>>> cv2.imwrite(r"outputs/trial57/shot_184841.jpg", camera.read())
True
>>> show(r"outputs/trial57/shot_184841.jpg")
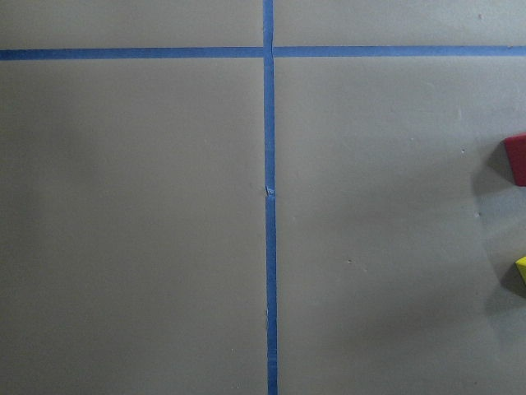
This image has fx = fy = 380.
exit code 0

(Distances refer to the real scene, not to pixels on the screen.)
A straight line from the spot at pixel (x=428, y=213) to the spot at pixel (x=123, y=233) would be 30 centimeters long.
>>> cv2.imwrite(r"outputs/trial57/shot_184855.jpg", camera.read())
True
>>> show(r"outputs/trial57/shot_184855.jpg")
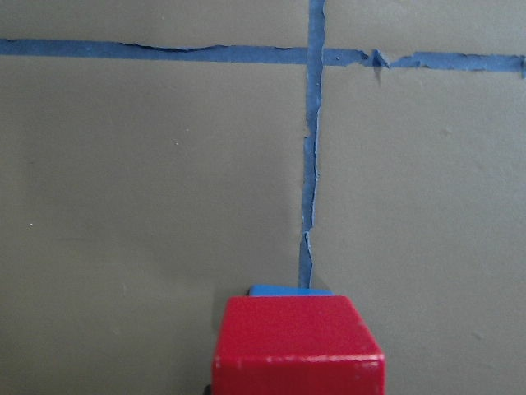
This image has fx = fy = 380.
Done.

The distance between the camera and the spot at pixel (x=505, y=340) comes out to 24 centimeters.
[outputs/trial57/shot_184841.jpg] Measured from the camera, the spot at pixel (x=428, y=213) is 37 centimeters away.
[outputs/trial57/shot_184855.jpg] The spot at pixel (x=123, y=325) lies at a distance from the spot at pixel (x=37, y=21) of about 19 centimeters.
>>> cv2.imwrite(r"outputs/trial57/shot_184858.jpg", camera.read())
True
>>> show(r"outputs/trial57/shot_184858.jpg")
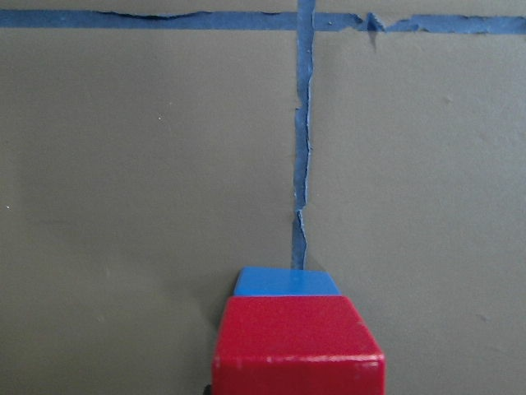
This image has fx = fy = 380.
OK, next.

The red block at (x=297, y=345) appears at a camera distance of 13 centimeters.
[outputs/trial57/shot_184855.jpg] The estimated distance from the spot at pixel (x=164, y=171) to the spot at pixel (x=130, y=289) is 8 centimeters.
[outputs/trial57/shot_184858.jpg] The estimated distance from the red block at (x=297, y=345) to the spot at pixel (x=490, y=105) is 18 centimeters.
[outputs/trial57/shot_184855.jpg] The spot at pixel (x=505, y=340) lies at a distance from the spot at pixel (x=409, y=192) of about 11 centimeters.
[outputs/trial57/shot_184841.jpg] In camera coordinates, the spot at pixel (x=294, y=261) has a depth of 37 centimeters.
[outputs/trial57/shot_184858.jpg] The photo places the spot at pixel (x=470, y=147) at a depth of 22 centimeters.
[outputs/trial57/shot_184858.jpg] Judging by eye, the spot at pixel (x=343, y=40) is 21 centimeters from the camera.
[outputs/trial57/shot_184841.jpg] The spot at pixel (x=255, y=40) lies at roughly 36 centimeters from the camera.
